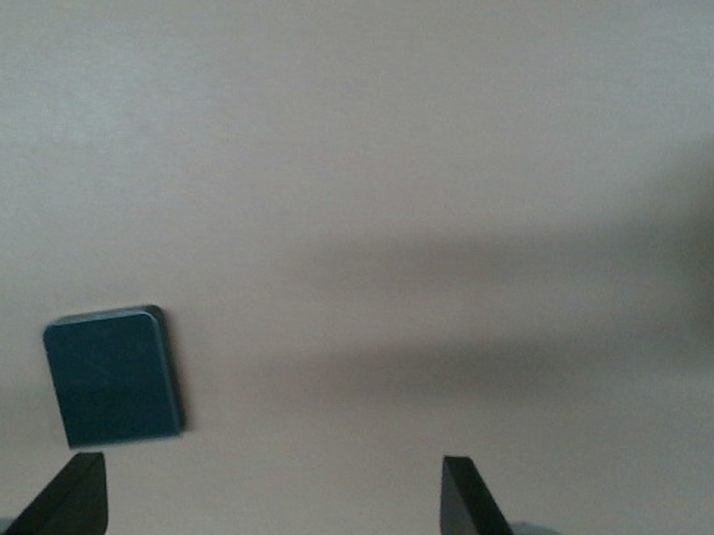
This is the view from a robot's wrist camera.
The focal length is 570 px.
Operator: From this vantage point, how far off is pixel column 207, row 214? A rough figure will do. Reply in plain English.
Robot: Somewhere near 34 cm.
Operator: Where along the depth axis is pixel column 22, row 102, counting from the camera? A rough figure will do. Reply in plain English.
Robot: 32 cm from the camera.
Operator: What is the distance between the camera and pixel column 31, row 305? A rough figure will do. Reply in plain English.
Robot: Depth: 34 cm.
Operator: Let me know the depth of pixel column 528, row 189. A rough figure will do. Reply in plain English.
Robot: 35 cm.
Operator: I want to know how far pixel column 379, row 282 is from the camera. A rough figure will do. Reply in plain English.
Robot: Pixel column 379, row 282 sits about 35 cm away.
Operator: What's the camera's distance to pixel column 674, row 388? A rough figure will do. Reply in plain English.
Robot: Close to 37 cm.
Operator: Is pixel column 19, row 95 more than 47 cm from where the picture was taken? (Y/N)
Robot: N
